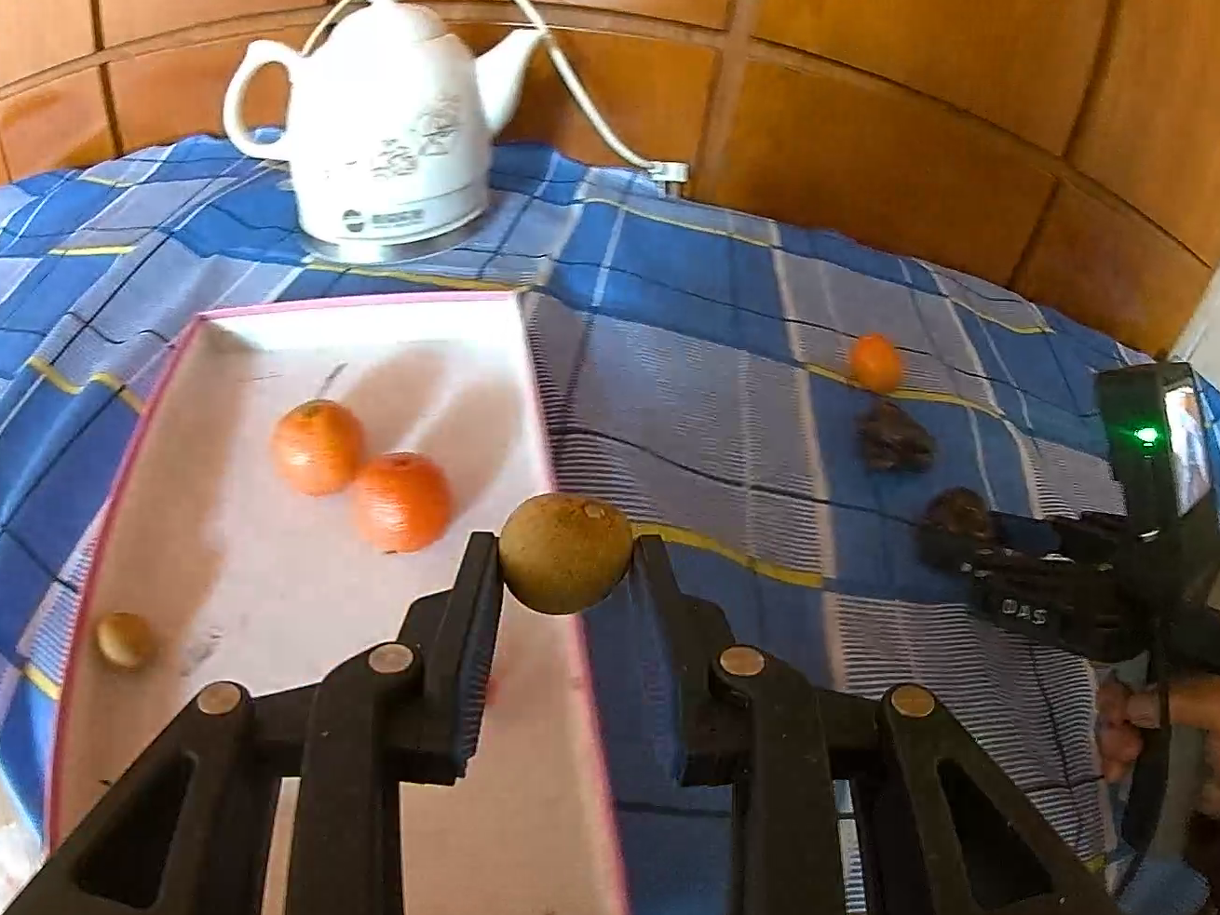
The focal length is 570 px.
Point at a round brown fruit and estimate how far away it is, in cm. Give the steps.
Location: (567, 551)
Opposite edges: (554, 615), (574, 495)
Size in the image = sqrt((574 - 554)**2 + (615 - 495)**2) = 122 px
True size ~ 2.5 cm
Depth = focal length * true size / size in the image = 570 * 2.5 / 122 = 11.7 cm
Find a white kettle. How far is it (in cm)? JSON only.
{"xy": [380, 124], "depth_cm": 31.5}
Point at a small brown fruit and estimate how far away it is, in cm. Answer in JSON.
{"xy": [125, 639], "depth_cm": 15.1}
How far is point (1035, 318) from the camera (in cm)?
43.0
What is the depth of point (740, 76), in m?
0.436
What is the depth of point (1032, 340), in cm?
41.2
